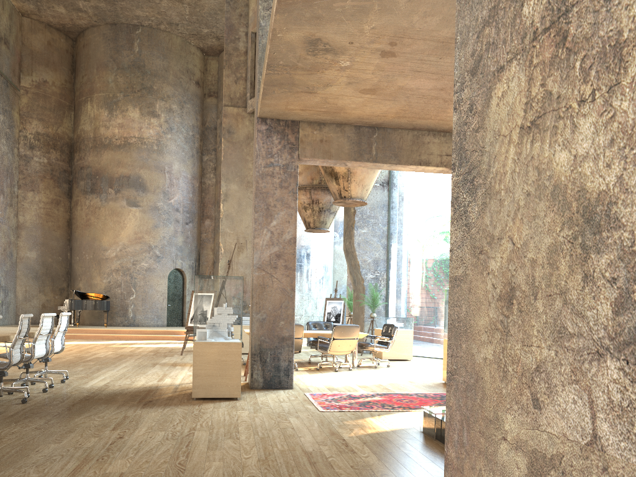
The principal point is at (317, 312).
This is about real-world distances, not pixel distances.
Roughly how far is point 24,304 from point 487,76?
22.0 m

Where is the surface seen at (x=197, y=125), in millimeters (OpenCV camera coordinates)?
(-4864, -7549, 22088)

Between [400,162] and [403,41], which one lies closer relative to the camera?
[403,41]

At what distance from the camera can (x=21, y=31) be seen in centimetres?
1984

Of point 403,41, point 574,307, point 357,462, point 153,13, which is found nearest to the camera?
point 574,307

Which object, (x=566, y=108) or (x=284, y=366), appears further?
(x=284, y=366)

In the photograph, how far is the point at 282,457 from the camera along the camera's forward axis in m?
4.25

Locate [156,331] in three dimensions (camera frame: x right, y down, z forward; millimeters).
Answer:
(-5435, 663, 18406)

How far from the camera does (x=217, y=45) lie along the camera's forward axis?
71.2 feet

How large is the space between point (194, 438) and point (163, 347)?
10755 mm

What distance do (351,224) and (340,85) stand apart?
8.43 meters

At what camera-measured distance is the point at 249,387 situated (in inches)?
307

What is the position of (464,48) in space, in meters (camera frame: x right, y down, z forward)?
(0.33, -0.59, 1.22)

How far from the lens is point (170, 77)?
20.9 m

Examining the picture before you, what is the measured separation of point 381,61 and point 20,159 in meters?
18.4

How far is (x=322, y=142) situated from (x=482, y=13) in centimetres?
699

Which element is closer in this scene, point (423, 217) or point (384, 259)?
point (384, 259)

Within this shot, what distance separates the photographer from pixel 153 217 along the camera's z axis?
811 inches

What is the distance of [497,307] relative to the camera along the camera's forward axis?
1.04 meters

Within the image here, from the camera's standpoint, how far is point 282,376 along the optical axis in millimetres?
7818

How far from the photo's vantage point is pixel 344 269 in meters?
23.7

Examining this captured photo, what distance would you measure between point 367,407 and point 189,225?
1692cm

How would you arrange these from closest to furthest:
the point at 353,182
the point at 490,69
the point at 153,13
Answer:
the point at 490,69, the point at 353,182, the point at 153,13
